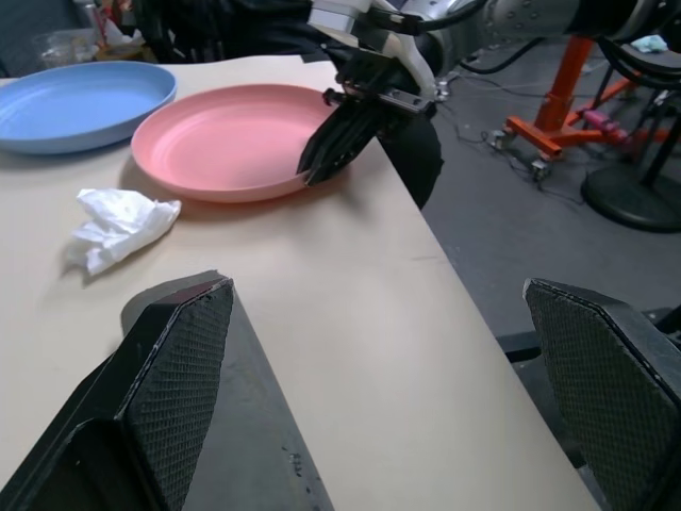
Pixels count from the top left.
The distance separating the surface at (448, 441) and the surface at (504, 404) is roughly 3.5 cm.
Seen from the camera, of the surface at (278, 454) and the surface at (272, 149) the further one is the surface at (272, 149).
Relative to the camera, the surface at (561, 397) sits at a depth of 8.7 cm.
